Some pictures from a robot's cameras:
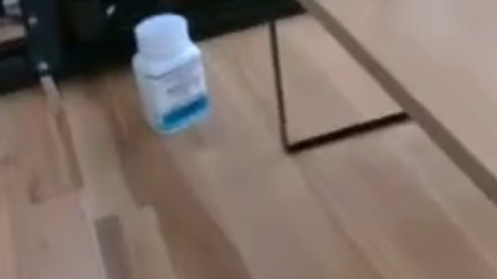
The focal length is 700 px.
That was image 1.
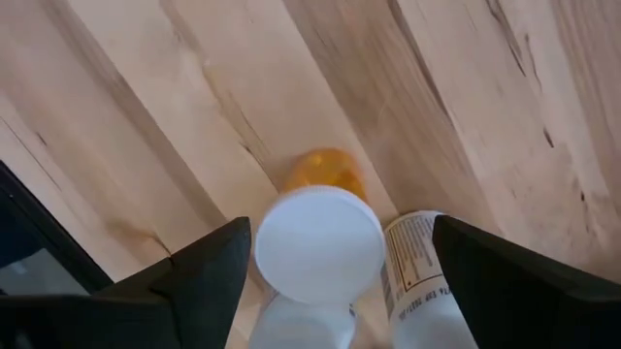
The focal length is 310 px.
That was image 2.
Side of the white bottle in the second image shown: right.
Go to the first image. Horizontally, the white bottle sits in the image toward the left.
